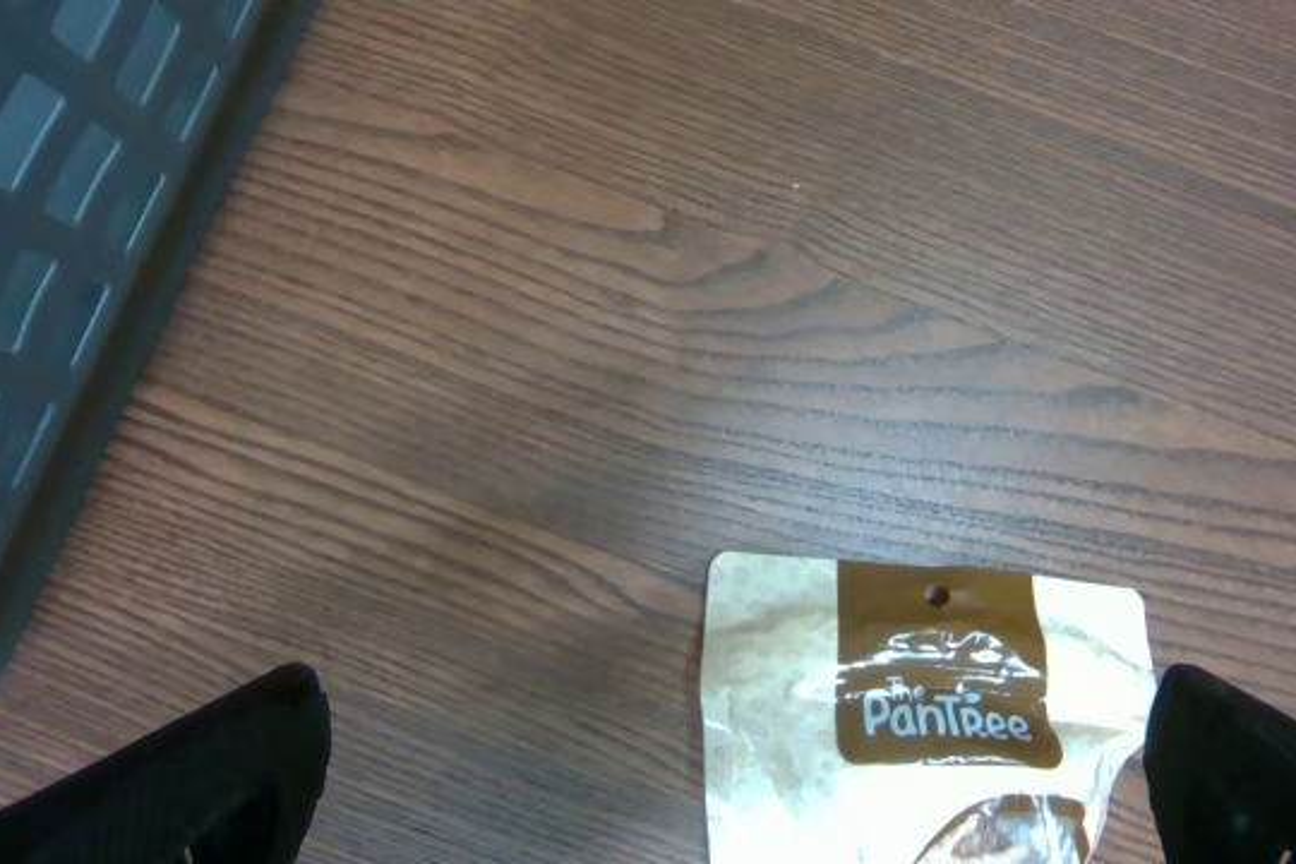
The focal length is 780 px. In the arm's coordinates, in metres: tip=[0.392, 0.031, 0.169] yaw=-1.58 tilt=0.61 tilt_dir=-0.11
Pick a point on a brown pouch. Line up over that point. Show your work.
Brown pouch: at (927, 697)
Where the gripper would land: (683, 605)
Error right in the picture ≈ 0.077 m
Error up in the picture ≈ -0.027 m
Picture right, in the arm's axes = (cos(yaw), sin(yaw)) = (cos(-1.58), sin(-1.58)) = (-0.009, -1.000)
Picture up, in the arm's axes = (-sin(yaw), cos(yaw)) = (1.000, -0.009)
Move = error right × picture right + error up × picture up = 0.077 × (-0.009, -1.000) + (-0.027) × (1.000, -0.009) = (-0.028, -0.077) m
Target = tip + move = (0.392, 0.031) + (-0.028, -0.077) = (0.364, -0.046) m
Length of the move = √((-0.028)² + (-0.077)²) = 0.082 m
Lined up before the move (within 0.02 m)? 0.082 ≥ 0.02, so no
